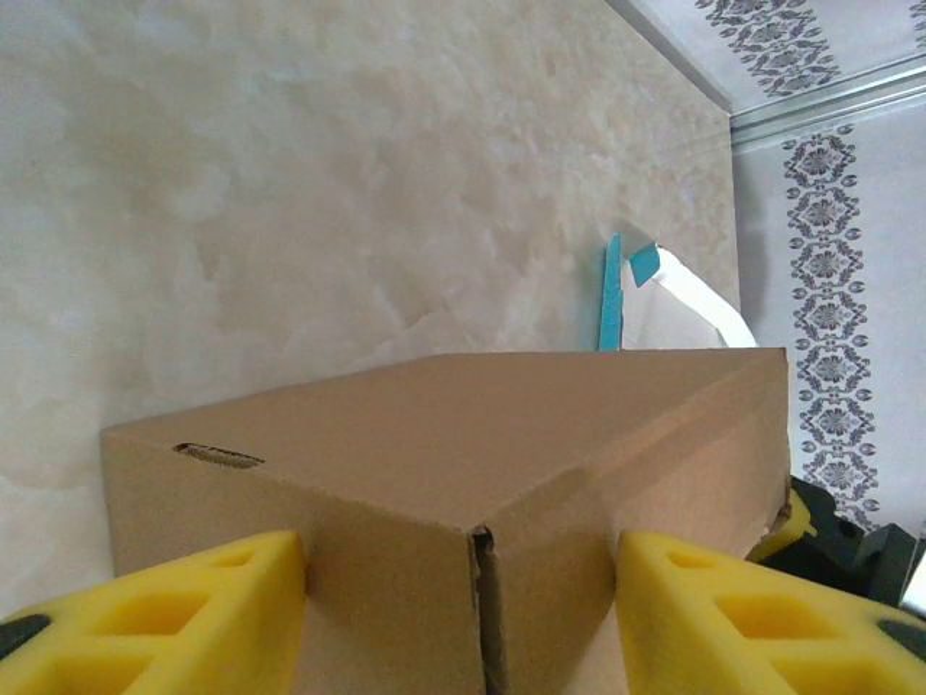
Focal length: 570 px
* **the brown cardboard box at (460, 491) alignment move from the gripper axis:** 0.000 m to the right, 0.016 m up
